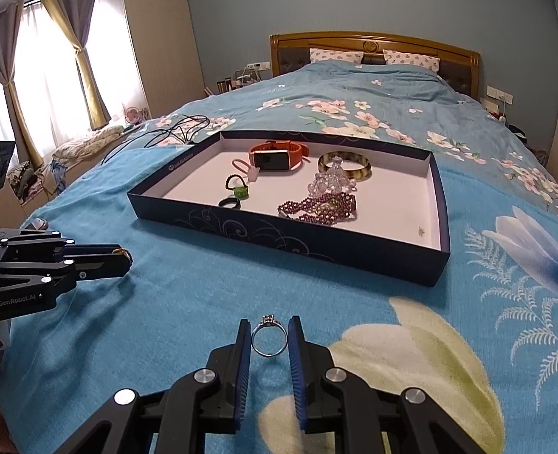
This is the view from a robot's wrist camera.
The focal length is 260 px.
the spot at (311, 121) compared to the spot at (448, 211), nearer:
The spot at (448, 211)
camera-to-spot at (172, 205) distance:
8.7 in
the spot at (227, 189) depth estimate:
11.1 in
